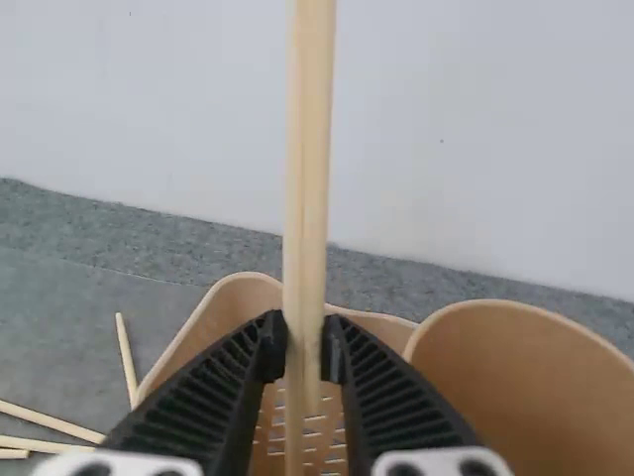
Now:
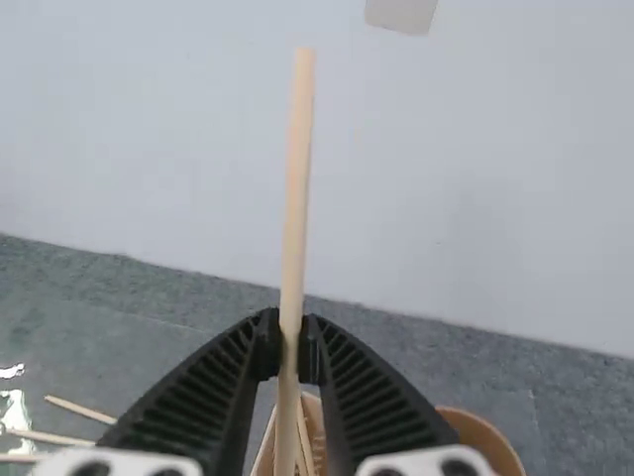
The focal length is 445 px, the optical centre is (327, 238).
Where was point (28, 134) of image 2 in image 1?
out of view
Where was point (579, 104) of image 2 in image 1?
out of view
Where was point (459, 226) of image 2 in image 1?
[466, 132]
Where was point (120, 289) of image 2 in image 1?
[8, 219]
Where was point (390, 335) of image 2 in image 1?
[374, 280]
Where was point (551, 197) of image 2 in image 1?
[589, 88]
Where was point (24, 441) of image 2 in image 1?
out of view
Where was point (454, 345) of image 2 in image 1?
[453, 291]
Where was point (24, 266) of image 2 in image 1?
out of view
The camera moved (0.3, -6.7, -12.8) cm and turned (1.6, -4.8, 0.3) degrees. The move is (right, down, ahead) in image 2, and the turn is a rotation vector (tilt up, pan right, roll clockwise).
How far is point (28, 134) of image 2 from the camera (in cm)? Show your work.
Same point in image 1: out of view, so can't triangulate
Estimated depth ≈ 52.6 cm
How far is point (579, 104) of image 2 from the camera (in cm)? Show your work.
Same point in image 1: out of view, so can't triangulate
Estimated depth ≈ 41.1 cm
